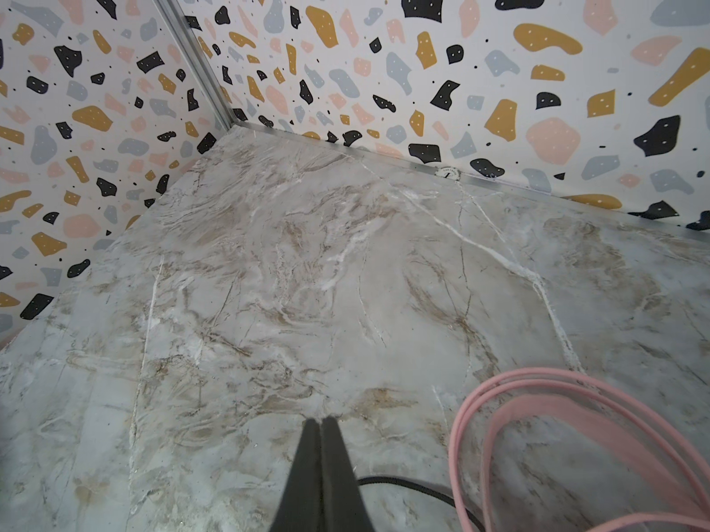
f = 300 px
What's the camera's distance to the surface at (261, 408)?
346 mm
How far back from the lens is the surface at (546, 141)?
413 mm
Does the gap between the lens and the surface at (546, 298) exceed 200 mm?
yes
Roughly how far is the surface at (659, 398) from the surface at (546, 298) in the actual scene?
113 mm
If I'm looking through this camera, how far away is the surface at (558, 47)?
339 mm
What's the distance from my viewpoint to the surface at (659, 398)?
299 mm
